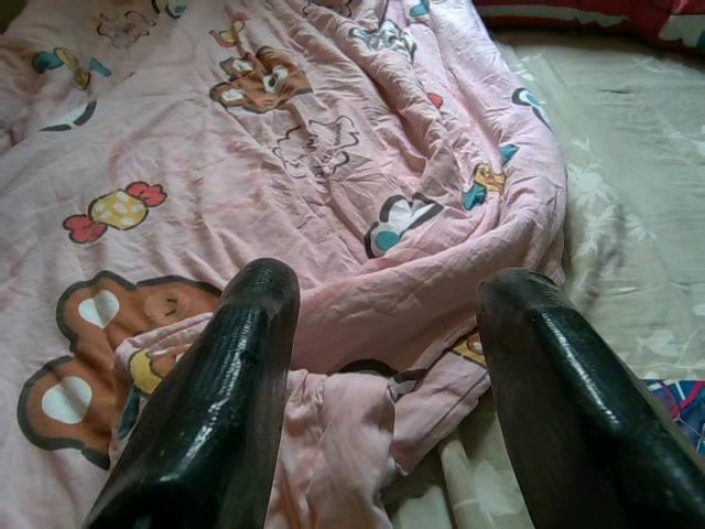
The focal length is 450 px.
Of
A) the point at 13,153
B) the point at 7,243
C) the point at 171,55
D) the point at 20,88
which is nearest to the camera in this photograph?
the point at 7,243

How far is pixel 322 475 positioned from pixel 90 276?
1.120 ft

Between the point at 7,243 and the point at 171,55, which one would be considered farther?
the point at 171,55

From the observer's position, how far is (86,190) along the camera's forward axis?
0.52 metres

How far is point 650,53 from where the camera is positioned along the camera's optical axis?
0.85m

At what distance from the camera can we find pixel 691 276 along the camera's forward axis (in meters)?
0.50

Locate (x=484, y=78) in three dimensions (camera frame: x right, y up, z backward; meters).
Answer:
(0.208, 0.304, -0.704)

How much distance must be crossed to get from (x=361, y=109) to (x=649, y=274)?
44.9 centimetres

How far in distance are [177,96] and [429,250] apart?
0.50 meters

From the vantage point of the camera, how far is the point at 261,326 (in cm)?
7.0

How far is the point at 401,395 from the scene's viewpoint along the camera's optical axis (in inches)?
14.41

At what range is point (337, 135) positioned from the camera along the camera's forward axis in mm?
626

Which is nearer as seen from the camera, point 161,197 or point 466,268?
point 466,268

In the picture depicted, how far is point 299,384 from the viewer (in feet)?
0.99

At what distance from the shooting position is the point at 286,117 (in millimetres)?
662

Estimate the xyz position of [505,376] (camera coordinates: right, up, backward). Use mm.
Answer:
(30, -22, -89)

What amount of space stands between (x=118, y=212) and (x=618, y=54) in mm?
927

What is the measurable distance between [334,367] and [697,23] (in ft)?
3.09

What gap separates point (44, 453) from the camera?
0.34 metres

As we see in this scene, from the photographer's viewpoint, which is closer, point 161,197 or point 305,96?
point 161,197

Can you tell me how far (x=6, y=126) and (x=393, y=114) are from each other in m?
0.53

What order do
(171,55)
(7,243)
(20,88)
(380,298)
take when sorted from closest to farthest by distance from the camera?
(380,298) < (7,243) < (20,88) < (171,55)

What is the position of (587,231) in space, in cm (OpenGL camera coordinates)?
(28.3, 4.4, -53.2)
